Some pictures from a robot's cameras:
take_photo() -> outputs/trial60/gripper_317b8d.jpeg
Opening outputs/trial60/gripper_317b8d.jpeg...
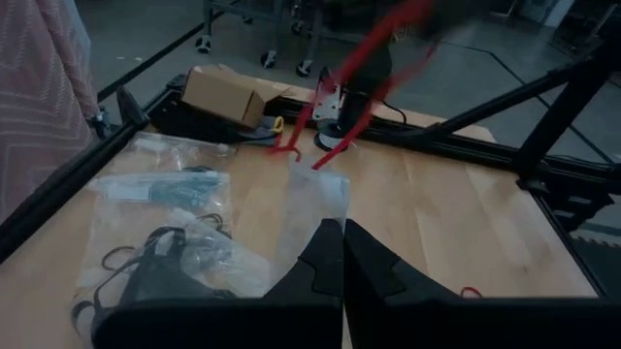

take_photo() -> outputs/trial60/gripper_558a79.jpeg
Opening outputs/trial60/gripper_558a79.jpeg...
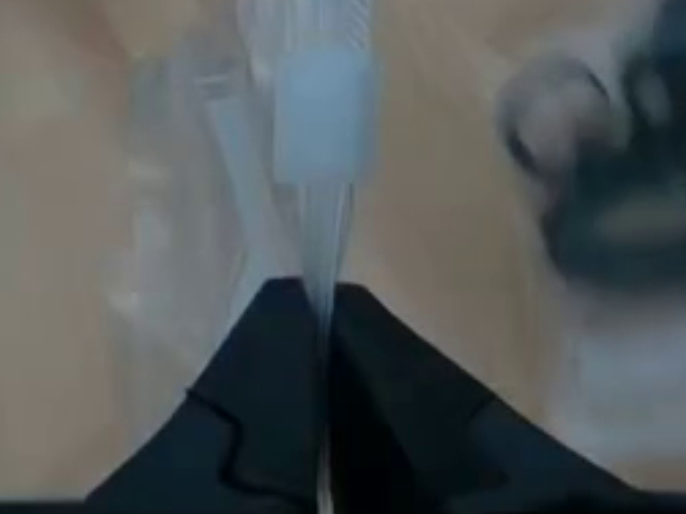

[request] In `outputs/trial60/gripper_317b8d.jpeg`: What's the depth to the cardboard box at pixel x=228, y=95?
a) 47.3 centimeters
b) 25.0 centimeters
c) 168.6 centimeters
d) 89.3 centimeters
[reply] a)
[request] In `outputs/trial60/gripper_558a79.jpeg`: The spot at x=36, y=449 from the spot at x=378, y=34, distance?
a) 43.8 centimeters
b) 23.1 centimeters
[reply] b)
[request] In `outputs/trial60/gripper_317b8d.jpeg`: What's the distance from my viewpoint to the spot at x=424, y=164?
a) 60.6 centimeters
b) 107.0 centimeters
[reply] a)
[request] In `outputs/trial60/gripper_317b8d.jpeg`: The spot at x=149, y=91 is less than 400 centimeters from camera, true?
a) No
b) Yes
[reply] b)
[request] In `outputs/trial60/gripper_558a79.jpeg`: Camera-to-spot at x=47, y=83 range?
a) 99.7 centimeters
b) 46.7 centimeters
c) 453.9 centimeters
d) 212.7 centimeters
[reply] b)
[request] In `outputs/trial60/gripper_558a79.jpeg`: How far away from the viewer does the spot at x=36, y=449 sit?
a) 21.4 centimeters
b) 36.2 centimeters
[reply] b)
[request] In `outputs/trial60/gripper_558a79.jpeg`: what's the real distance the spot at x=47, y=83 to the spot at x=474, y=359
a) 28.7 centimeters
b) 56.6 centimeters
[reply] a)
